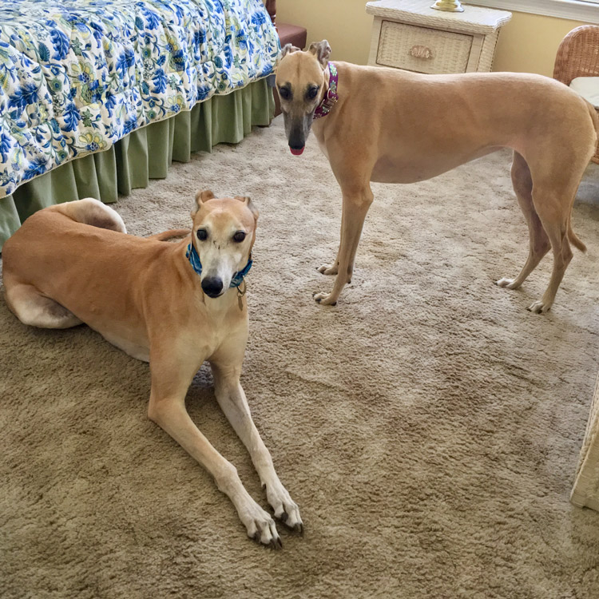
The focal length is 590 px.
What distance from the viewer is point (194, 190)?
3004 millimetres

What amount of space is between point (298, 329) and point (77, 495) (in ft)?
3.07

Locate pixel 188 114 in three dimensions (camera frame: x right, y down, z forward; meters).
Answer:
(-0.60, -1.00, 3.21)

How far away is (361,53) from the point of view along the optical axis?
14.5ft

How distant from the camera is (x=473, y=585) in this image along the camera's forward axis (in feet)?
4.34

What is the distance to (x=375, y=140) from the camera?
2.11 metres

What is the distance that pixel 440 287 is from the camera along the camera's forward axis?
2.43 meters

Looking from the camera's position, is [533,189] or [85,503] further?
[533,189]

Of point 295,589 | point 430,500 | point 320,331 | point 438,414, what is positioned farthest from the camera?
point 320,331

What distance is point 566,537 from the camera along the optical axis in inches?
56.9

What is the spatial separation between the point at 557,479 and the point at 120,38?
94.6 inches

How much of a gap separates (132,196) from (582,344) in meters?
2.10

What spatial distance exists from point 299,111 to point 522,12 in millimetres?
2688

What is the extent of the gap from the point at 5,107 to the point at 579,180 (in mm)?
2059

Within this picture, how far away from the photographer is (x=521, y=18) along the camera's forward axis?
3.88 metres

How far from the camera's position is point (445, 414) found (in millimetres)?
1789

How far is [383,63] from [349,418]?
2616mm

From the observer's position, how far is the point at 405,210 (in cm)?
304

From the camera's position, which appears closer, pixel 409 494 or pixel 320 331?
pixel 409 494

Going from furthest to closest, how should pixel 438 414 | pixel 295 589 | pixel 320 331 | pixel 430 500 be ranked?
pixel 320 331, pixel 438 414, pixel 430 500, pixel 295 589

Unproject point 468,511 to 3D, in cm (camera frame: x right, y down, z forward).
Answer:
(42, 53, 149)

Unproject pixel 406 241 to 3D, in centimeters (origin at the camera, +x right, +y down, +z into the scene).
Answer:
(50, -27, 275)

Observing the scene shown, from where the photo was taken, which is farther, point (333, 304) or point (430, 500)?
point (333, 304)
